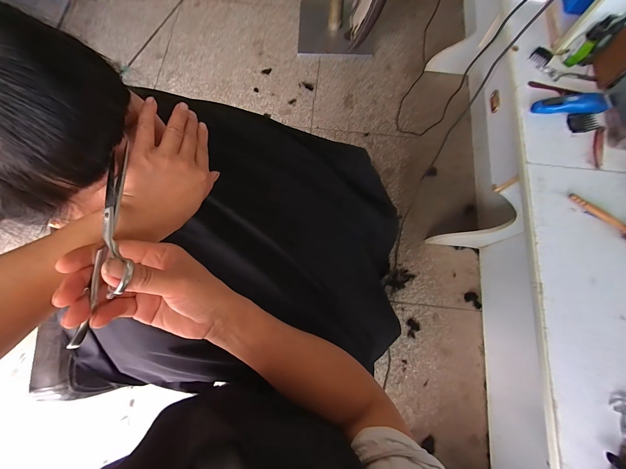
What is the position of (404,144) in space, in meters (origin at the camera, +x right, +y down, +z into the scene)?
(0.509, -0.500, 1.509)

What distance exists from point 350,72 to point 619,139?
134.5 cm

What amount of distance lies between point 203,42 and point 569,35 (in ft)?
5.88

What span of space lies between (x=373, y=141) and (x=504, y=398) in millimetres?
1283

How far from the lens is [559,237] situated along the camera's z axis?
810 millimetres

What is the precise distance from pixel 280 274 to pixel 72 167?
0.31m

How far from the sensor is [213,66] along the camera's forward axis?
1.64 metres

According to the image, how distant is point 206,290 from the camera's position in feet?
0.77

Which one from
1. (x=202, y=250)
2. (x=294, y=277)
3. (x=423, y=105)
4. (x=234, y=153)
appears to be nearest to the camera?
(x=202, y=250)

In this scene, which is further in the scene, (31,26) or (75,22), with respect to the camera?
(75,22)

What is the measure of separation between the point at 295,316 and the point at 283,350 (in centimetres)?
19.7

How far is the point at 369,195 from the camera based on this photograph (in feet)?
2.47

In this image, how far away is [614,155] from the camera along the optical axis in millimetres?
636

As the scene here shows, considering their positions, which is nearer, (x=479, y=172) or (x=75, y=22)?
(x=479, y=172)

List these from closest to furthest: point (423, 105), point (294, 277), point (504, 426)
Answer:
1. point (294, 277)
2. point (504, 426)
3. point (423, 105)

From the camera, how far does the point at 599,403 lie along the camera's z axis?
54.7cm

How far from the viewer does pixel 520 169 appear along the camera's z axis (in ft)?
2.18

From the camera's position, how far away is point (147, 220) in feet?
0.85

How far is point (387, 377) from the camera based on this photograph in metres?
1.20

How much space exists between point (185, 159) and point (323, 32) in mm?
1891

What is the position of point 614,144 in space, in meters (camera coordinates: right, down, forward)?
(0.711, -0.211, 0.640)

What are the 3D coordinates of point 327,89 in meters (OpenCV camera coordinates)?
(0.088, -0.856, 1.601)

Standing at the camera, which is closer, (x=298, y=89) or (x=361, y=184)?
(x=361, y=184)
